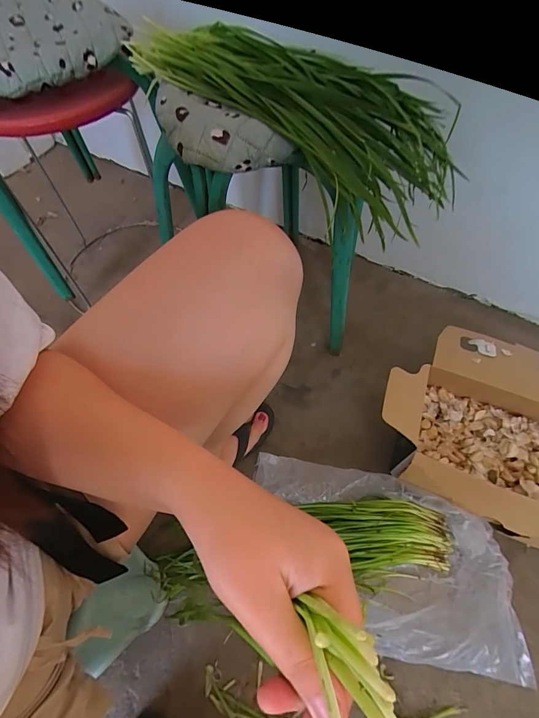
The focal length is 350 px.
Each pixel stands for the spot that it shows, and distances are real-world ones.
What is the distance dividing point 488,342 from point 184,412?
21.63 inches

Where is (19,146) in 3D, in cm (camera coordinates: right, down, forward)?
(-76.0, -64.8, 105.2)

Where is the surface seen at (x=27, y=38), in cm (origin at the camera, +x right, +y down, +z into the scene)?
(-33.5, -44.5, 47.9)

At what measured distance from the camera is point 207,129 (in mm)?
402

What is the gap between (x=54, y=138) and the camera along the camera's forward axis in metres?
1.143

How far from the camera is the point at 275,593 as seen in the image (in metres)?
0.165

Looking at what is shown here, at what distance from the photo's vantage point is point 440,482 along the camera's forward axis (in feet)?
1.696

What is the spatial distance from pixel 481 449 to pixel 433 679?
0.333m

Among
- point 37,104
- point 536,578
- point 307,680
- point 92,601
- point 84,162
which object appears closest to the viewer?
point 307,680

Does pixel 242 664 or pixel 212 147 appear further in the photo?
pixel 242 664

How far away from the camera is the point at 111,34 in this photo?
49.3 cm

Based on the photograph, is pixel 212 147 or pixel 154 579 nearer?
pixel 212 147

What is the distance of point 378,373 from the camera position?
0.727m

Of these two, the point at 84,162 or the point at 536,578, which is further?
the point at 84,162

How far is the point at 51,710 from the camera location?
0.272 meters

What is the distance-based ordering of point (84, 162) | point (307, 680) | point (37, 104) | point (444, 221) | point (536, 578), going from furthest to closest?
1. point (84, 162)
2. point (444, 221)
3. point (536, 578)
4. point (37, 104)
5. point (307, 680)

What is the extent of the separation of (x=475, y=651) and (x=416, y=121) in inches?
27.03

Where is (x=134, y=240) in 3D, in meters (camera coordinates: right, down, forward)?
(-0.372, -0.327, 0.949)

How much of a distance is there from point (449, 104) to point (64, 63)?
1.636 ft

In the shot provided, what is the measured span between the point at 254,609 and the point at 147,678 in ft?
1.594

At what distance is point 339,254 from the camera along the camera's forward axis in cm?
54.1

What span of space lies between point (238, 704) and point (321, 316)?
26.75 inches

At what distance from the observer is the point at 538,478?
0.540m
